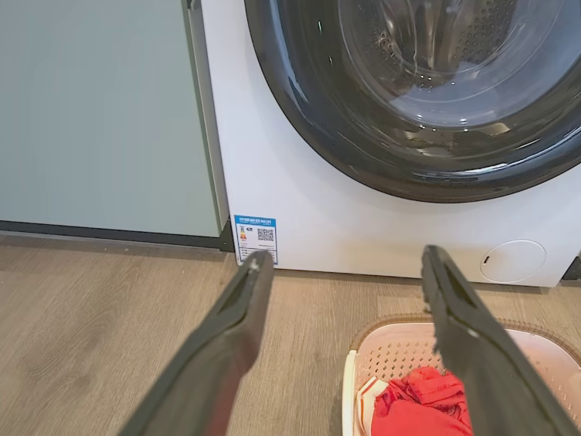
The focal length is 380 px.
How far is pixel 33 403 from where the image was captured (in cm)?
57.1

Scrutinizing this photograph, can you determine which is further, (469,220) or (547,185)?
(469,220)

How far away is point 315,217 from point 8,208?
52.0cm

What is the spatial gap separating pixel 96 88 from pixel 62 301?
385 millimetres

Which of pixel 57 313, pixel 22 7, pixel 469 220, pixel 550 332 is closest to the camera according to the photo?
pixel 550 332

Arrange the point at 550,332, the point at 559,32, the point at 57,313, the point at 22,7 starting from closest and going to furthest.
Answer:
the point at 559,32 → the point at 550,332 → the point at 22,7 → the point at 57,313

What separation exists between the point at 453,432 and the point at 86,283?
25.53 inches

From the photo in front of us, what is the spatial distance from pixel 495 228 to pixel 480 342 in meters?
0.578

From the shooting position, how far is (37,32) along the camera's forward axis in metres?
0.494

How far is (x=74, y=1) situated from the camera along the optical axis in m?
0.461

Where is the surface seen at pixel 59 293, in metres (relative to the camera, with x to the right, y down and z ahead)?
(-0.394, 0.130, 0.725)

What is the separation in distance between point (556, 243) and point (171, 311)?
0.660 meters

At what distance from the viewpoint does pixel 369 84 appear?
473 millimetres

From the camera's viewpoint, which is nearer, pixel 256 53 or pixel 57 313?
pixel 256 53

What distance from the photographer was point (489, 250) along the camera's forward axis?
602mm

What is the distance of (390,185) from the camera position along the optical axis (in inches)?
20.01

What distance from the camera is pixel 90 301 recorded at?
711 millimetres

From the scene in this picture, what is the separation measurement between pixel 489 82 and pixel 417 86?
9.2cm

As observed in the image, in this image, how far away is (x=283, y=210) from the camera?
61.2cm

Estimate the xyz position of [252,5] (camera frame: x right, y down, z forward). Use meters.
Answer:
(-0.039, -0.219, 0.397)

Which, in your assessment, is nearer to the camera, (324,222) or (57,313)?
(324,222)

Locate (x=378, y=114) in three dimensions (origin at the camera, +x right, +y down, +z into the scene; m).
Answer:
(0.114, -0.136, 0.480)

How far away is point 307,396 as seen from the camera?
551mm
